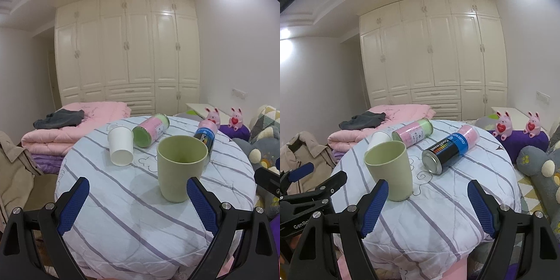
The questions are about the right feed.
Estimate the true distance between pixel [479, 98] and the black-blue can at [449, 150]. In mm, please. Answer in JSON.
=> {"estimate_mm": 1933}
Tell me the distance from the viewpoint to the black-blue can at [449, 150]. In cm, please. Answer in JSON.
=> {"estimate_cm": 29.0}
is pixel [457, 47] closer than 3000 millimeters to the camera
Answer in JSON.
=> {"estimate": true}
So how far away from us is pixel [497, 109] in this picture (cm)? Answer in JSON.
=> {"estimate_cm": 149.5}
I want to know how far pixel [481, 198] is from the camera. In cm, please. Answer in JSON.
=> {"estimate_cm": 8.1}
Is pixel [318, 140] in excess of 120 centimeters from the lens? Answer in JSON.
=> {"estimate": true}
